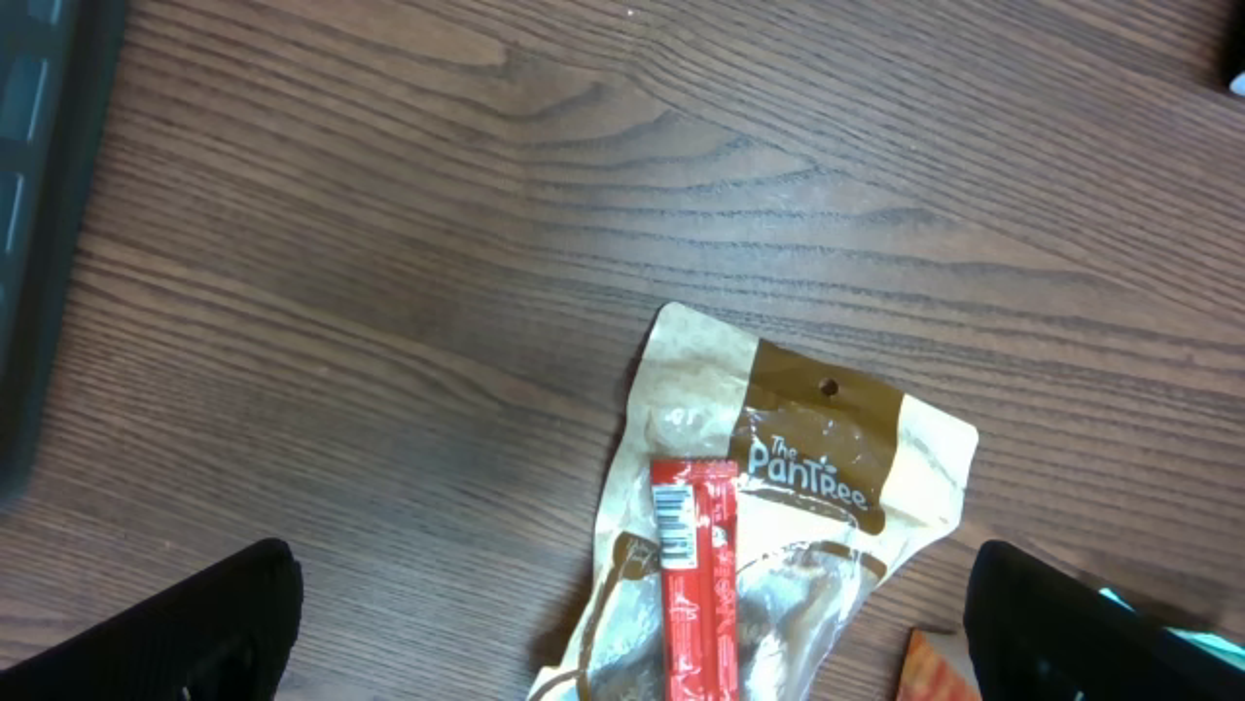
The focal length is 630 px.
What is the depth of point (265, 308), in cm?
25.4
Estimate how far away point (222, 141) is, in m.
0.24
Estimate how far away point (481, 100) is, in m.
0.25
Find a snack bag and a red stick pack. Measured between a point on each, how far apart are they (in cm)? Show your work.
Snack bag: at (849, 454), depth ~ 25.7 cm
Red stick pack: at (693, 483), depth ~ 24.4 cm
Gap across the image ~ 6.5 cm
Depth gap = 25.7 - 24.4 = 1.3 cm
Total distance = sqrt(gap across the image**2 + depth gap**2) = sqrt(6.5**2 + 1.3**2) = 6.6 cm
